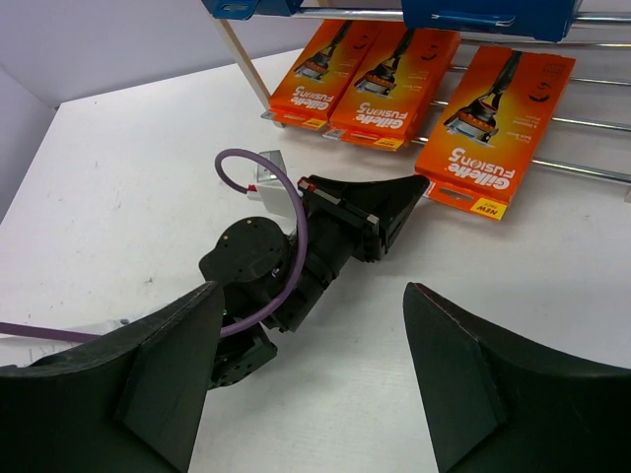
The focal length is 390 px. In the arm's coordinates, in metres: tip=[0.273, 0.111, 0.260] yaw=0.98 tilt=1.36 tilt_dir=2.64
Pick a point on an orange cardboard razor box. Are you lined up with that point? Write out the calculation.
Orange cardboard razor box: at (478, 152)
Where the gripper would land if it went straight down: (410, 374)
Error right in the image: about 0.096 m
Error up in the image: about 0.198 m
Image right, in the arm's axes = (cos(yaw), sin(yaw)) = (cos(0.98), sin(0.98)) = (0.557, 0.830)
Image up, in the arm's axes = (-sin(yaw), cos(yaw)) = (-0.830, 0.557)
Move = error right * image right + error up * image up = 0.096 * (0.557, 0.830) + 0.198 * (-0.830, 0.557) = (-0.111, 0.190) m
Goal = tip + move = (0.273, 0.111) + (-0.111, 0.190) = (0.162, 0.301) m
Distance to move = sqrt((-0.111)^2 + 0.190^2) = 0.220 m
Lined up (within 0.02 m)? 0.220 >= 0.02, so no
